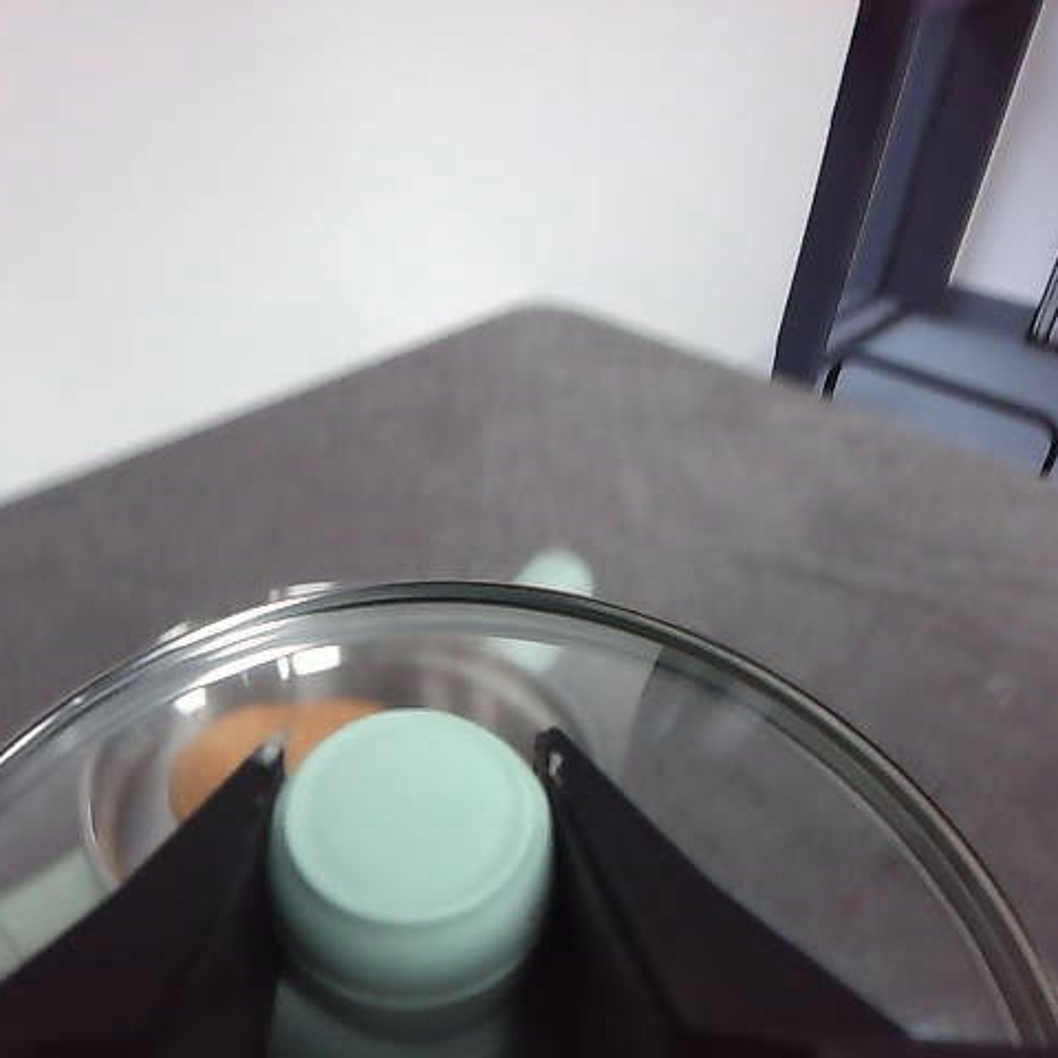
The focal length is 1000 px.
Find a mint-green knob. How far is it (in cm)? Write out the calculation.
Pixel: (411, 825)
Opposite edges: (409, 710), (409, 1012)
Size in pixels = 1012 - 710 = 302 px
Real size ≈ 3.1 cm
Distance = focal length × real size / size in pixels = 1000 × 3.1 / 302 = 10.3 cm
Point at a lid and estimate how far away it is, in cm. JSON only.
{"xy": [787, 810], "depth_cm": 14.9}
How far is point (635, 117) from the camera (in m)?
0.984
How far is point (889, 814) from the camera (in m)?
0.152
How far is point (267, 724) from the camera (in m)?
0.176
